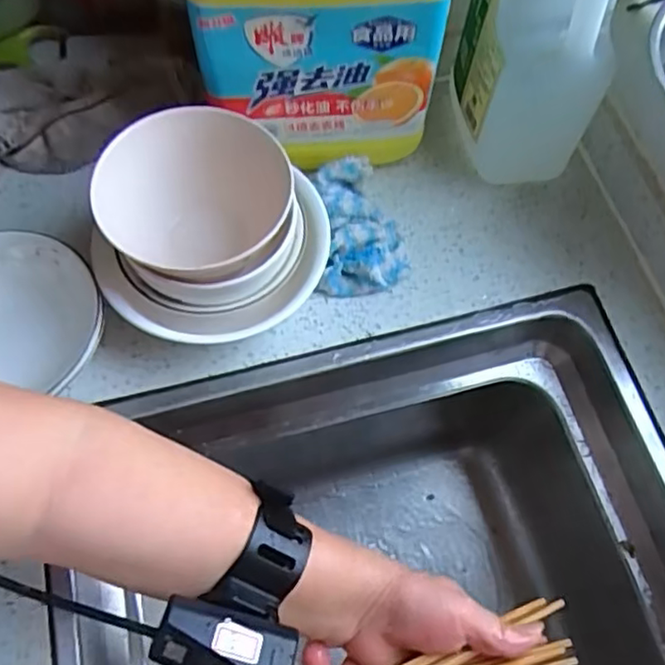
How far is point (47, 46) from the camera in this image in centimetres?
60.2

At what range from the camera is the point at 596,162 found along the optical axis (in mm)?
555

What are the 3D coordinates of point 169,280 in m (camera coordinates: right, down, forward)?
(-0.111, -0.037, 0.442)

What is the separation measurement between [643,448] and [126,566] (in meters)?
0.386

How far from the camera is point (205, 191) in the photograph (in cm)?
48.0

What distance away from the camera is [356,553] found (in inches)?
15.16

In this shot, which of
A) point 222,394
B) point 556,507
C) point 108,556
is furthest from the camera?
point 556,507

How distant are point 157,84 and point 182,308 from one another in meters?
0.224

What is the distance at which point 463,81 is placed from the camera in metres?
0.534

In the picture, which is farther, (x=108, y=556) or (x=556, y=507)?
(x=556, y=507)

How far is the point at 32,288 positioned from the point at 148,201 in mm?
107

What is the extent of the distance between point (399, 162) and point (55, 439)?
376mm

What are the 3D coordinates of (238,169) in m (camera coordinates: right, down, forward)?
(-0.069, -0.122, 0.472)

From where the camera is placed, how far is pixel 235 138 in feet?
1.506

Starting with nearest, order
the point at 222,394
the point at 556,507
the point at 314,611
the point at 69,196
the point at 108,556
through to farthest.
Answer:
the point at 108,556, the point at 314,611, the point at 222,394, the point at 69,196, the point at 556,507

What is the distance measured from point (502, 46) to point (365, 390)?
0.289m

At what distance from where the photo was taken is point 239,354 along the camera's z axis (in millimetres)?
496

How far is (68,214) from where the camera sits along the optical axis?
52.7cm

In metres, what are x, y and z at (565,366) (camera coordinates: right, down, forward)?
(0.197, 0.026, 0.533)

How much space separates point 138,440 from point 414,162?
0.354m

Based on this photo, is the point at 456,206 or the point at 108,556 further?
the point at 456,206

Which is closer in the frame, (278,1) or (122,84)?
(278,1)

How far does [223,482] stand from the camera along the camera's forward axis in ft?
1.184
